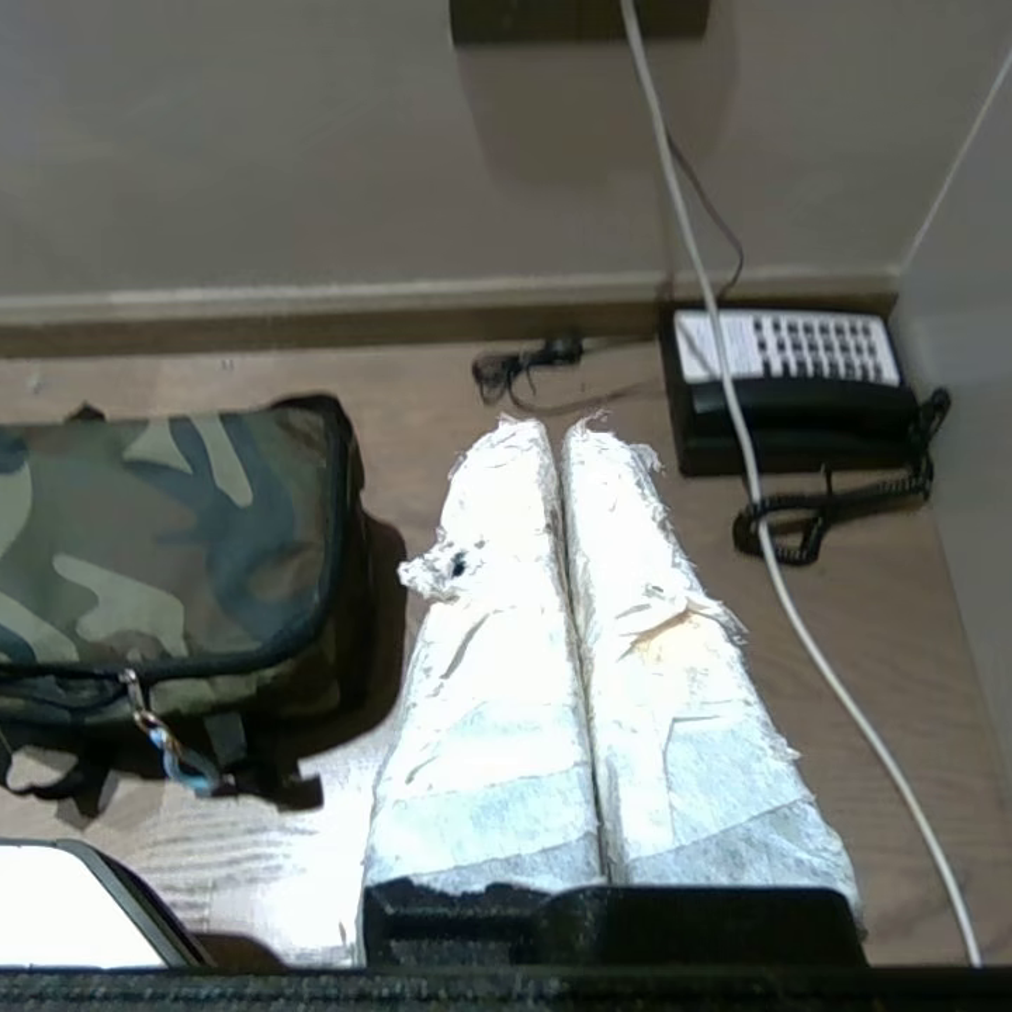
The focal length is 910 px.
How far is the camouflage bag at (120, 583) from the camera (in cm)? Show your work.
Actual size ≈ 24.2 cm
Endpoints: (110, 420), (131, 754)
Size in pixels = sqrt((131 - 110)^2 + (754 - 420)^2) = 335 px
Distance = focal length * actual size / size in pixels = 910 * 24.2 / 335 = 65.7 cm
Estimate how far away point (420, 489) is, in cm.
84.5
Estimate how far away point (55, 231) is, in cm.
79.4
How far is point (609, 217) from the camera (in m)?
0.79
